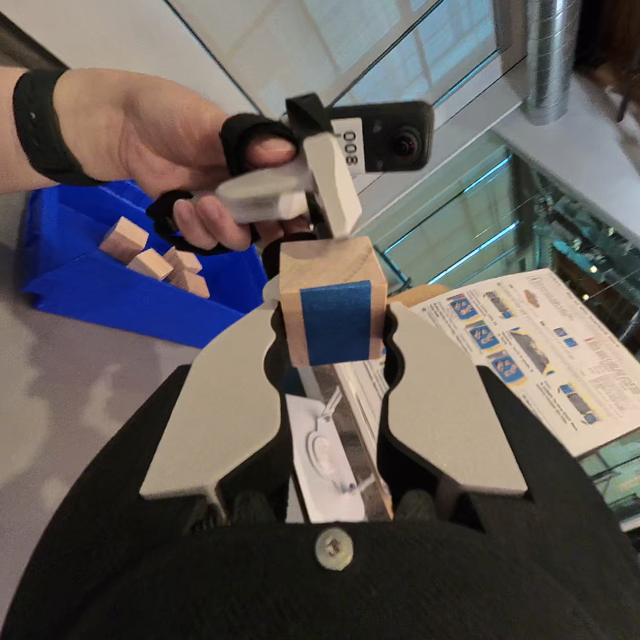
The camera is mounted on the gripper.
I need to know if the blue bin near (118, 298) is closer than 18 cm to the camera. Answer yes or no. no
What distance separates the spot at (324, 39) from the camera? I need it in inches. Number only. 96.3
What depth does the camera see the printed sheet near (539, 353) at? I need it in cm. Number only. 46.4
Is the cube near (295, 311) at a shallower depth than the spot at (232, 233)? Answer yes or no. yes
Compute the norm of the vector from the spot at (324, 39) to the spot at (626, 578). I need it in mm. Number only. 3217
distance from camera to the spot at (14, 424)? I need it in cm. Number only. 27.2
